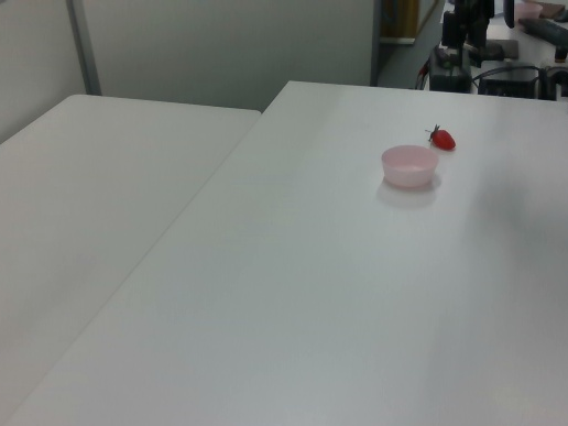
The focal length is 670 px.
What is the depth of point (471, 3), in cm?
117.4
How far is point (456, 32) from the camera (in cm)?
116.4
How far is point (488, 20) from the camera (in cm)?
123.8
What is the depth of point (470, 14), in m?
1.180
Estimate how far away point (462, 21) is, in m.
1.189
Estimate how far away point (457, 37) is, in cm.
117.3
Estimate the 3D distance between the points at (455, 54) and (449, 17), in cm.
7.3
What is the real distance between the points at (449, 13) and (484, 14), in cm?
9.6
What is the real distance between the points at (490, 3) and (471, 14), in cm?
8.2
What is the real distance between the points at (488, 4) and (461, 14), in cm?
10.3
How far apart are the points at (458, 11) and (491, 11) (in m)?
0.115
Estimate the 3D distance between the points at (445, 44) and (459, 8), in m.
0.063
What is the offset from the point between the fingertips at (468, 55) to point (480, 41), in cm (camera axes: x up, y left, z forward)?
3.2, -2.8, 1.6
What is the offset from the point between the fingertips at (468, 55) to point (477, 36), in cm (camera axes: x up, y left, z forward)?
4.0, -2.2, 1.5
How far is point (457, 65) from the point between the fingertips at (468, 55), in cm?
4.9
